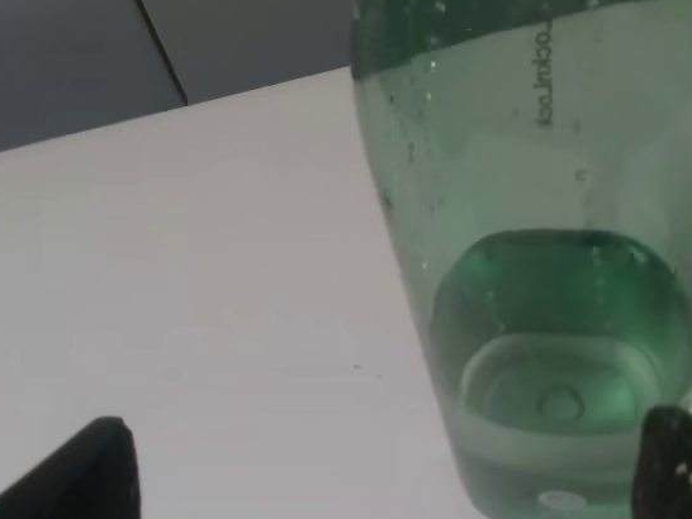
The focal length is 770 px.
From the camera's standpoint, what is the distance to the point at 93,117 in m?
0.54

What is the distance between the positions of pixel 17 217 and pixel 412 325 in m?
0.21

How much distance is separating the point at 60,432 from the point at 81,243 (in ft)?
0.33

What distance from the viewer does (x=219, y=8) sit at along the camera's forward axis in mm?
496

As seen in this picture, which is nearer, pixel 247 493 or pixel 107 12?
pixel 247 493

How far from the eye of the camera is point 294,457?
10.34 inches

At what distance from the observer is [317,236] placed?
330 mm

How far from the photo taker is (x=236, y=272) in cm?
32.5

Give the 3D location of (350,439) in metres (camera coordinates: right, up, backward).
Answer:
(0.002, -0.061, -0.263)

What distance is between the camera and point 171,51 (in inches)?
20.22

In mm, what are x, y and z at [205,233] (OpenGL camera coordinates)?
(-63, 12, -344)

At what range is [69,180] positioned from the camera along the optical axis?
1.275ft

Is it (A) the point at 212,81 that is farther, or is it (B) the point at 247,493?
(A) the point at 212,81

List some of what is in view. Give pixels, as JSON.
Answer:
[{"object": "bottle", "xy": [554, 266]}]

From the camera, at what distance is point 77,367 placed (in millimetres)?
307

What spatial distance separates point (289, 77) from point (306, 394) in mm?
309

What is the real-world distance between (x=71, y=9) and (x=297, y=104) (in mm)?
191

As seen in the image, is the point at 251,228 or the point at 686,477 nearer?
the point at 686,477
